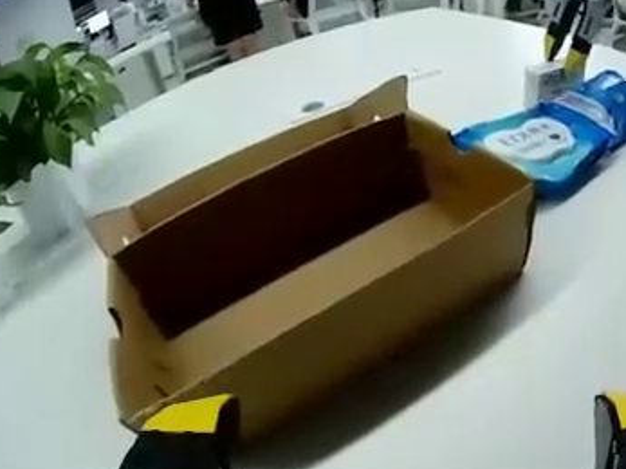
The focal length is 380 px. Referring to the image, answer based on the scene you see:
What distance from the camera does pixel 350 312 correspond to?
19.5 cm

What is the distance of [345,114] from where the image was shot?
465 mm

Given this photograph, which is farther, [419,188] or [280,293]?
[419,188]

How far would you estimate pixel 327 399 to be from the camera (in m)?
0.235

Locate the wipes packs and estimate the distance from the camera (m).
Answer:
(551, 128), 0.347 m

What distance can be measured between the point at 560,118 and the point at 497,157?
21.5 cm

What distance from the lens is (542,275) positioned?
0.259m

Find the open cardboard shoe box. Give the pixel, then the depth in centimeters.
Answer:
[307,262], 34.1 centimeters

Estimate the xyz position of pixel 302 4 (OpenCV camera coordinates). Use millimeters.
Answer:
(-184, -1678, 2473)

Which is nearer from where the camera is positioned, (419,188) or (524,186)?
(524,186)

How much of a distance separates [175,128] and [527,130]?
2.146ft

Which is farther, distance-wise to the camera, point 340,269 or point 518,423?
point 340,269

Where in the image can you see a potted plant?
(9, 128)

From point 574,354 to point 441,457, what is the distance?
4.54 inches

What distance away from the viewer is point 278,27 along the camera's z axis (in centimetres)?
277.3

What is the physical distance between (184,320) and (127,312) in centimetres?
7.5

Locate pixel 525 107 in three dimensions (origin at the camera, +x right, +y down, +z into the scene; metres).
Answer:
(0.289, -0.183, 0.453)

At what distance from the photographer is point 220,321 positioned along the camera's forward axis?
0.319 meters

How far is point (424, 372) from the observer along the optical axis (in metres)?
0.236

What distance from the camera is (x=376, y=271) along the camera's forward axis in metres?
0.311
